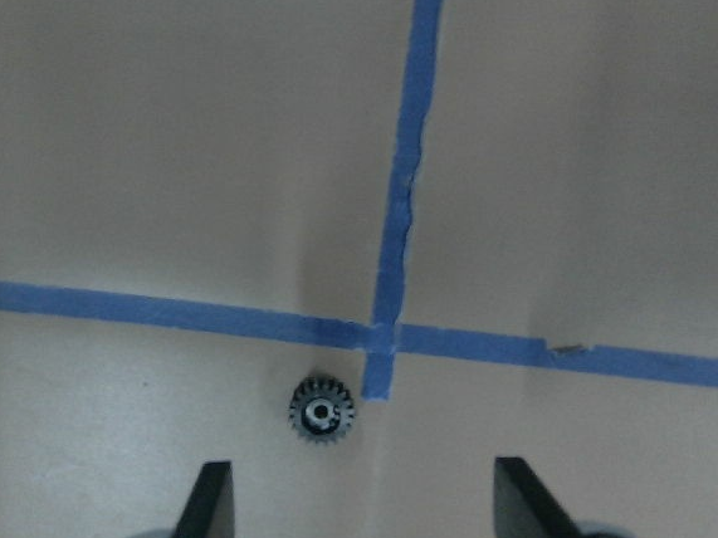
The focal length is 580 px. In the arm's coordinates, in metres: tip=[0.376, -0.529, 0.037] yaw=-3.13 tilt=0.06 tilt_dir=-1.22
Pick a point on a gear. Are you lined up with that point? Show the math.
Gear: at (322, 406)
Spot straight below the gripper: (355, 432)
Gap right in the picture ≈ -0.012 m
Gap up in the picture ≈ 0.011 m
Picture right, in the arm's axes = (cos(yaw), sin(yaw)) = (cos(-3.13), sin(-3.13)) = (-1.000, -0.012)
Picture up, in the arm's axes = (-sin(yaw), cos(yaw)) = (0.012, -1.000)
Move = gap right × picture right + gap up × picture up = -0.012 × (-1.000, -0.012) + 0.011 × (0.012, -1.000) = (0.012, -0.011) m
Target = tip + move = (0.376, -0.529) + (0.012, -0.011) = (0.388, -0.540) m
Length of the move = √(0.012² + (-0.011)²) = 0.016 m
Lined up (within 0.02 m)? 0.016 < 0.02, so yes
